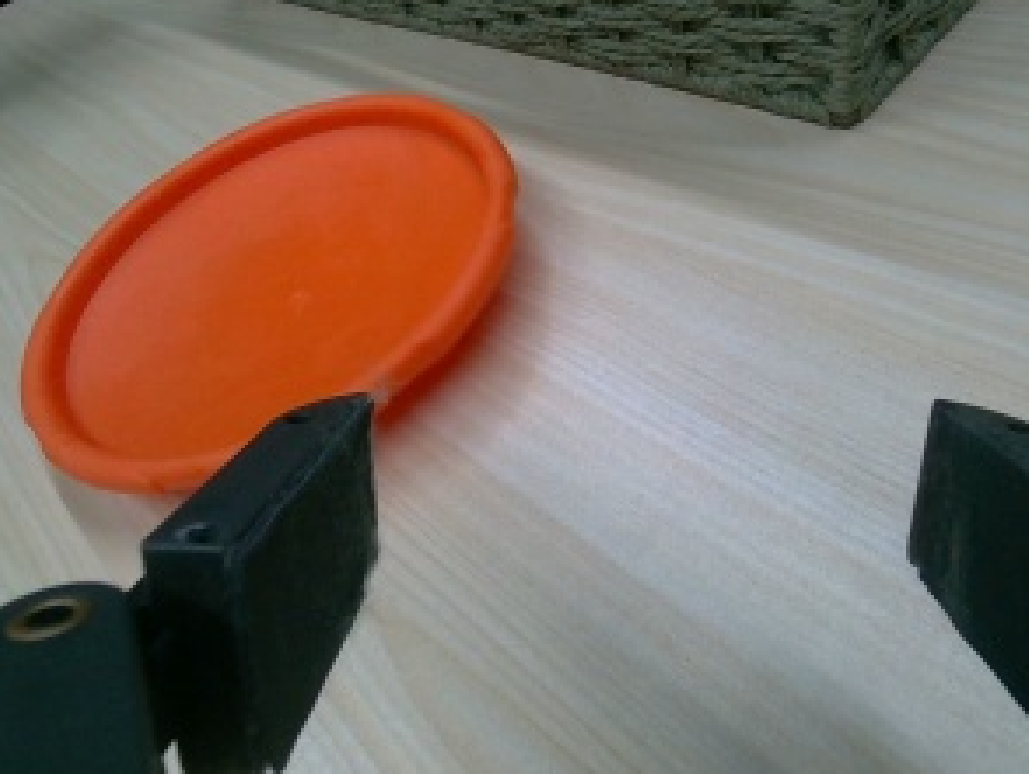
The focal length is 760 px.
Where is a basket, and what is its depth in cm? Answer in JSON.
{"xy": [796, 40], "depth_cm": 21.0}
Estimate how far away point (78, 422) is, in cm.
20.9
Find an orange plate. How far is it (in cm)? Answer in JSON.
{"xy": [288, 274], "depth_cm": 23.5}
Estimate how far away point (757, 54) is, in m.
0.223
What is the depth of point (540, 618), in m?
0.152
